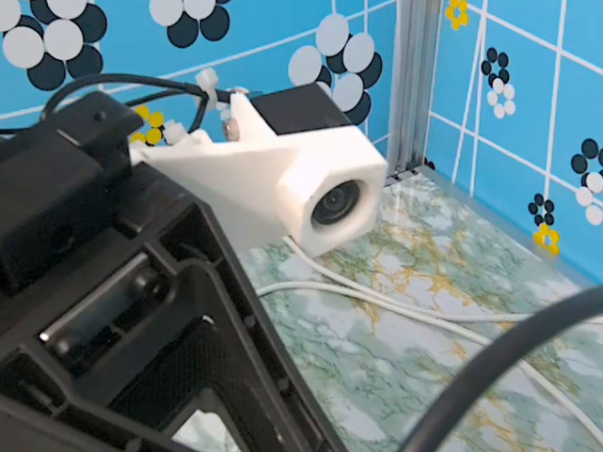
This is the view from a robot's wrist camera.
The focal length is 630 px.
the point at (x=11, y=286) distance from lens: 5.1 in
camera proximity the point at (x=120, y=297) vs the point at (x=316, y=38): The point at (x=120, y=297)
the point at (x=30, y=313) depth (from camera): 5.0 in
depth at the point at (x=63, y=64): 24.3 in
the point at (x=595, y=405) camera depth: 21.5 in
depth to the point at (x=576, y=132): 25.8 in
